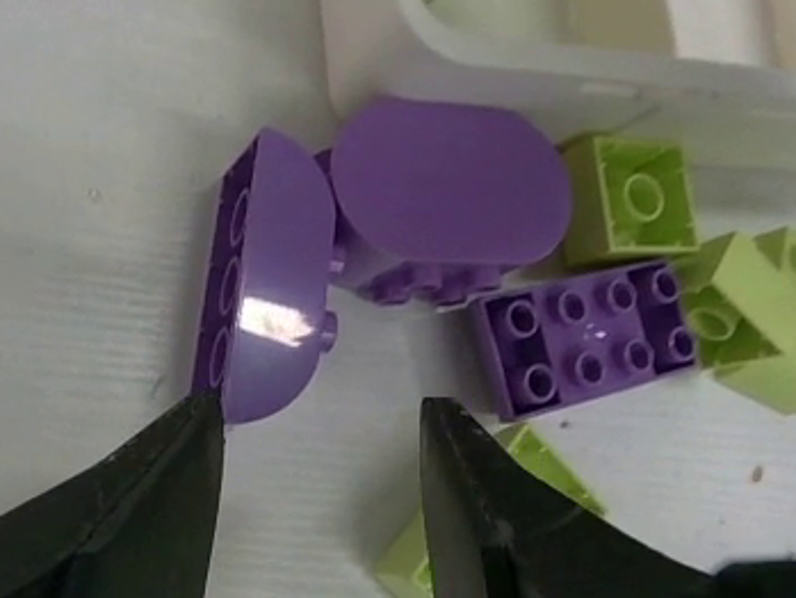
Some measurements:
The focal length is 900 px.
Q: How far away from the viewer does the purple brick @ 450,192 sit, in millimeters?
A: 206 millimeters
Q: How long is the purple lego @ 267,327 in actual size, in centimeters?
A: 6.0 centimeters
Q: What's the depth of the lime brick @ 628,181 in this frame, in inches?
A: 9.5 inches
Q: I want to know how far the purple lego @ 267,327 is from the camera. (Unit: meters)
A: 0.181 meters
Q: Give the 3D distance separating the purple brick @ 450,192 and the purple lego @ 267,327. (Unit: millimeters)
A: 56 millimeters
